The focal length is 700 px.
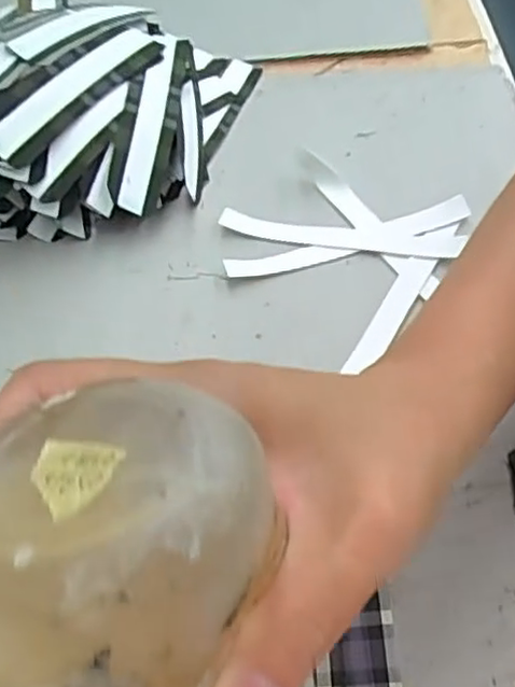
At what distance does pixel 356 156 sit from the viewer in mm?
463

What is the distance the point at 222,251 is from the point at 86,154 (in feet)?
0.30

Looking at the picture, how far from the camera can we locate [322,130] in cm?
47.4

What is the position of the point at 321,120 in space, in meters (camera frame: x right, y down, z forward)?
(0.042, -0.142, 0.481)

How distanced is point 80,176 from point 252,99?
0.534ft

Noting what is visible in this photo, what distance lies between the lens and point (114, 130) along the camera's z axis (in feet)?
1.38

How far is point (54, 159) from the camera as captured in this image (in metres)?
0.40

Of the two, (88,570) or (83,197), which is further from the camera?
(83,197)

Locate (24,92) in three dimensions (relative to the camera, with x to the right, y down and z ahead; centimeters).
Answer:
(-12.6, -13.3, 39.7)

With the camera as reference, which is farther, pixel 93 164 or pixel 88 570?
pixel 93 164

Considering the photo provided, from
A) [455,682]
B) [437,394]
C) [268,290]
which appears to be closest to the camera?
[437,394]

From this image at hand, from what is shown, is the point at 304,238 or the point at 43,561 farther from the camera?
the point at 304,238

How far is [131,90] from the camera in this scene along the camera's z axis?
1.420 feet

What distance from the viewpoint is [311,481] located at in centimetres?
16.0

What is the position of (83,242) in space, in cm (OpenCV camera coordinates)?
(-10.3, -5.7, 42.2)

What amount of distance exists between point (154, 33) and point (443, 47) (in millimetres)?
207

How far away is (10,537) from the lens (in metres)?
0.11

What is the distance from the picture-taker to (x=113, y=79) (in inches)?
16.81

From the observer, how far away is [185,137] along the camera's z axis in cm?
45.4

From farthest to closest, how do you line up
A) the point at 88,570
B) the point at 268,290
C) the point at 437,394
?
1. the point at 268,290
2. the point at 437,394
3. the point at 88,570

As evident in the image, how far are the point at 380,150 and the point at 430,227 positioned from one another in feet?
0.28

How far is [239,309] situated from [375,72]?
0.23 m

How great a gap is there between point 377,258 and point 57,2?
27.2 centimetres
